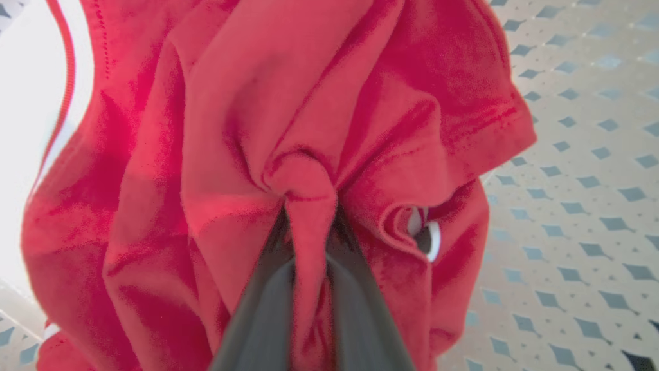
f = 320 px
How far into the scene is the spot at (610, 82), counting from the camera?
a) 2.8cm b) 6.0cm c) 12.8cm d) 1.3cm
c) 12.8cm
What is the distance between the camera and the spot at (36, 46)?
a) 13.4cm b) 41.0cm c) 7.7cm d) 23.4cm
a) 13.4cm
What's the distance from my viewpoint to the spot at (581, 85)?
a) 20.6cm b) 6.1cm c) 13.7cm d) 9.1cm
c) 13.7cm
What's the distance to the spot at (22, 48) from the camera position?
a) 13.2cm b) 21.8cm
a) 13.2cm
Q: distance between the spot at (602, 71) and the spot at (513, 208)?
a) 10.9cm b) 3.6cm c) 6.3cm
c) 6.3cm
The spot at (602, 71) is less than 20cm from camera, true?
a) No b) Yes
b) Yes
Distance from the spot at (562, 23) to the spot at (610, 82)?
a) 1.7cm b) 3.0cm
b) 3.0cm
